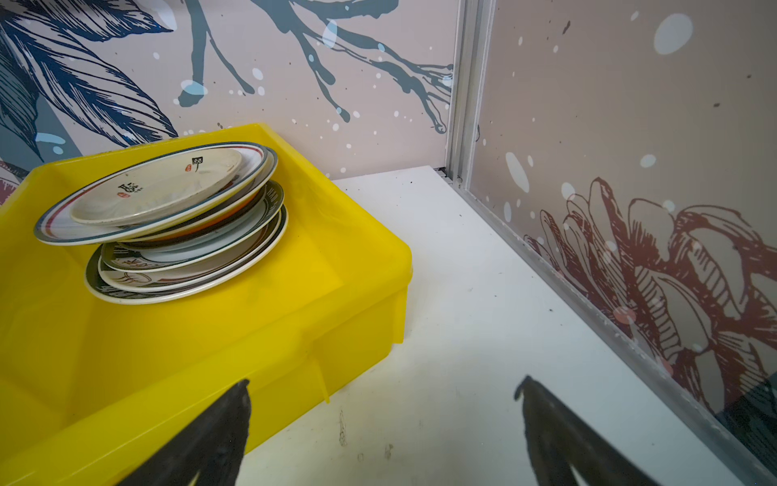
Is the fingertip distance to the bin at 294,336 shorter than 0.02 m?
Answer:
nope
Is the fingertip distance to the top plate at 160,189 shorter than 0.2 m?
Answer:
nope
